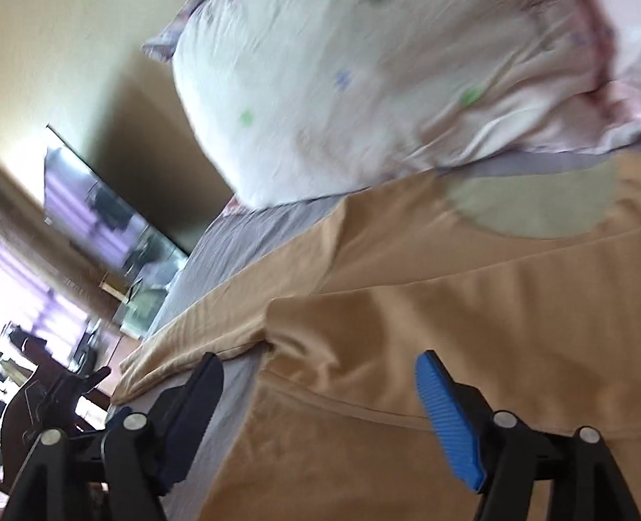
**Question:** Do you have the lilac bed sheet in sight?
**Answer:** Yes.

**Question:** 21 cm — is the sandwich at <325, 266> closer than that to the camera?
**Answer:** No sandwich in view, so I can't say.

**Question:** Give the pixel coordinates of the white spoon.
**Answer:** The camera can't see the white spoon from here.

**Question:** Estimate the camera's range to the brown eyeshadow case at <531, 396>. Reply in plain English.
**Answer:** I can't find the brown eyeshadow case in this picture.

